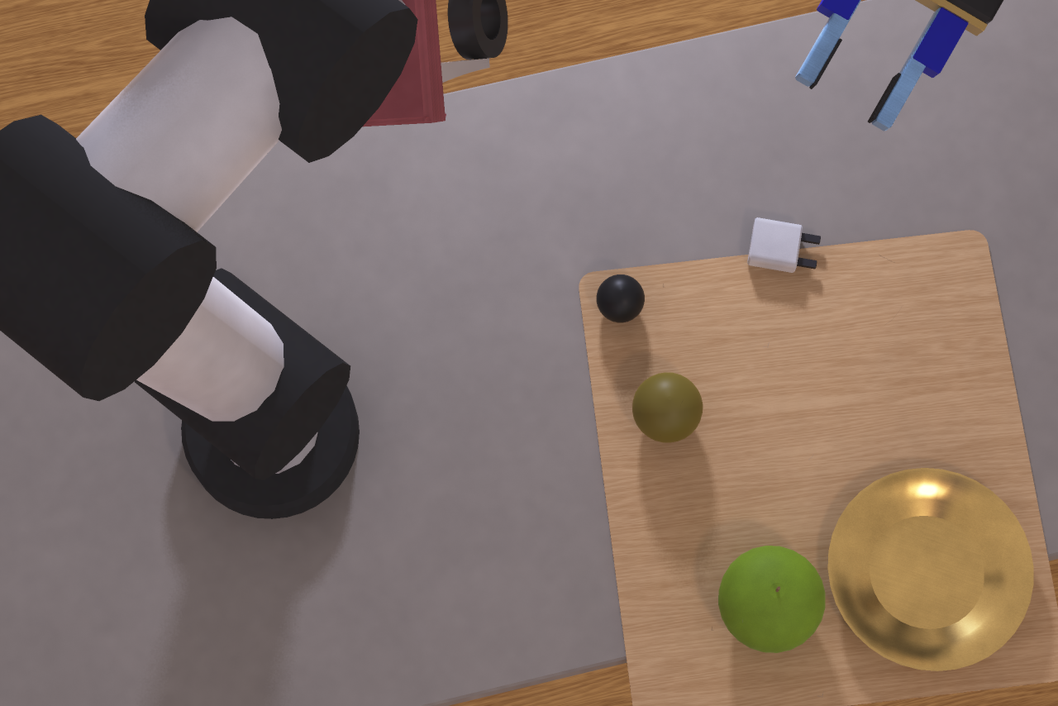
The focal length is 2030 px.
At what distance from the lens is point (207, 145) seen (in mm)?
1104

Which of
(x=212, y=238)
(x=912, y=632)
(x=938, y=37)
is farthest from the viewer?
(x=212, y=238)

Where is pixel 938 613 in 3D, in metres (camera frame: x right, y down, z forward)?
(0.324, 0.206, 1.605)

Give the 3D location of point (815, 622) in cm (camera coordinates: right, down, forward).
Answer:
(21.9, 20.6, 155.2)

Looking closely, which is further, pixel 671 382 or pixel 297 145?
pixel 671 382

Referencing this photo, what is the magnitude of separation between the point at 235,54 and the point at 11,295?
7.28 inches

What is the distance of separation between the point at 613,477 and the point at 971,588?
0.298 m

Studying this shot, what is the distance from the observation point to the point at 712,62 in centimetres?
175.0

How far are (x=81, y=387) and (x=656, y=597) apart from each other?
66.7 cm

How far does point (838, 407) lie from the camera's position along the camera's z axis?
1658 millimetres

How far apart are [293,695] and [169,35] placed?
0.629 m

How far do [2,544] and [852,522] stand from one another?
26.83 inches

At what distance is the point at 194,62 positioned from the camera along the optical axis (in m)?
1.116

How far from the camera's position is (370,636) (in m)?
1.608

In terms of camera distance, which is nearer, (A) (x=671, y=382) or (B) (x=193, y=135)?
(B) (x=193, y=135)

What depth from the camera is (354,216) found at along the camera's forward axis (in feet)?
5.612

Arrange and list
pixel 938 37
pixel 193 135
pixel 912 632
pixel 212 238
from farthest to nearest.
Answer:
pixel 212 238 → pixel 912 632 → pixel 938 37 → pixel 193 135

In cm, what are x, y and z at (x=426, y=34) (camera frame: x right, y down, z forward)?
(-6.5, -20.2, 128.5)

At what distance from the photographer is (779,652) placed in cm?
156.7

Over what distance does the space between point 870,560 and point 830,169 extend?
13.28 inches

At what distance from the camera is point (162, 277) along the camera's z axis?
1.062 metres

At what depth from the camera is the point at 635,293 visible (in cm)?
164.9
